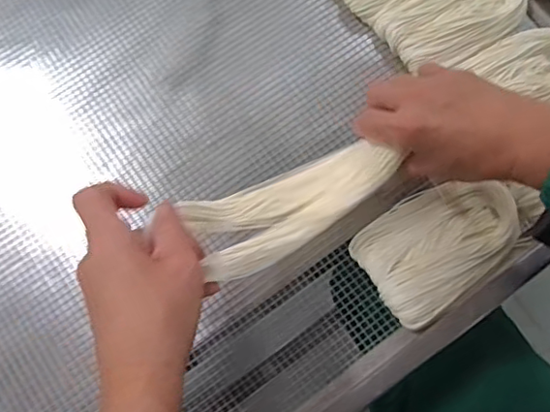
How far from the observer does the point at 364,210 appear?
0.482m

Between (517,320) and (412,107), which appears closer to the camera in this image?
(412,107)

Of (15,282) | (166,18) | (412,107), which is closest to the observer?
(412,107)

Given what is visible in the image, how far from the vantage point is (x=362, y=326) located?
0.463 meters

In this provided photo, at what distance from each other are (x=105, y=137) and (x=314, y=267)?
230 millimetres

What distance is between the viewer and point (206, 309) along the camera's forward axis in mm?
464

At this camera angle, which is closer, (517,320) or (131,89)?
(131,89)

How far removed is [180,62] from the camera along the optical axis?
22.31 inches

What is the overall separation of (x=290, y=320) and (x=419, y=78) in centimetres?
21.8

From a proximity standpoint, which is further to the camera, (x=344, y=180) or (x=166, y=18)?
(x=166, y=18)

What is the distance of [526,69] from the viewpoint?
1.655ft

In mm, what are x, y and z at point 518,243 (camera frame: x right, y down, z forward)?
(207, 32, 466)

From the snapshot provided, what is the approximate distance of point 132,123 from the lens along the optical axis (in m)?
0.552

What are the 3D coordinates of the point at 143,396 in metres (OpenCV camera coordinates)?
(-0.068, 0.100, 0.308)

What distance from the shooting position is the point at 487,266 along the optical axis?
17.85 inches

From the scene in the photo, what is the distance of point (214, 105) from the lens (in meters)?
0.545

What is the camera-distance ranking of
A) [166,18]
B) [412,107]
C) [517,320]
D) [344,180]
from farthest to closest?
[517,320] > [166,18] > [344,180] > [412,107]

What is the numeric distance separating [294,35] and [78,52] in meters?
0.209

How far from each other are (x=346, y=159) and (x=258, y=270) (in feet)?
0.379

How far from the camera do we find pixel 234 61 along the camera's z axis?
55.8 centimetres

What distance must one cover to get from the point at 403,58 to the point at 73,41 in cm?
32.2

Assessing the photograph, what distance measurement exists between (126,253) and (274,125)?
0.230 metres

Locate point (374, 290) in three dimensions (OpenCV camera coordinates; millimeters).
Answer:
(83, 70, 467)
